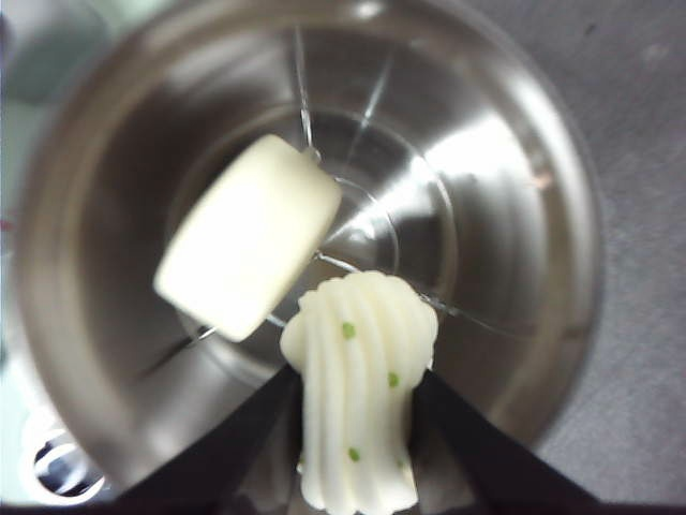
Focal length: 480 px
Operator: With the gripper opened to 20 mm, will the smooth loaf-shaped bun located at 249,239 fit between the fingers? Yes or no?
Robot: No
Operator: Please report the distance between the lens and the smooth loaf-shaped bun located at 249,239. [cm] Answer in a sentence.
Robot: Along the camera's viewing axis, the smooth loaf-shaped bun located at 249,239 is 13.7 cm out.
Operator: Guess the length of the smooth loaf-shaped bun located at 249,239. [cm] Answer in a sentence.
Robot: In the real world, the longest dimension of the smooth loaf-shaped bun located at 249,239 is about 6.2 cm.
